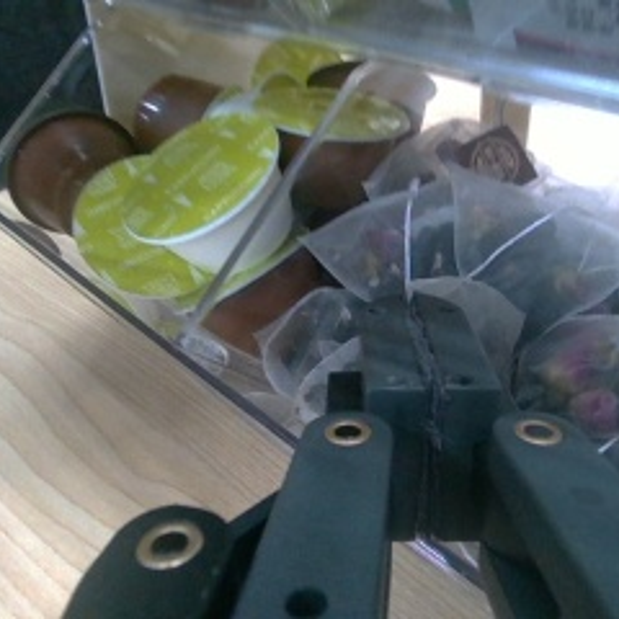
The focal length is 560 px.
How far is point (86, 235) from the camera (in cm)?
17.9
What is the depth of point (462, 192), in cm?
15.3
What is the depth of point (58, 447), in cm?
21.6
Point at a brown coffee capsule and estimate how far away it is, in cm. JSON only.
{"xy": [78, 140], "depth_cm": 21.1}
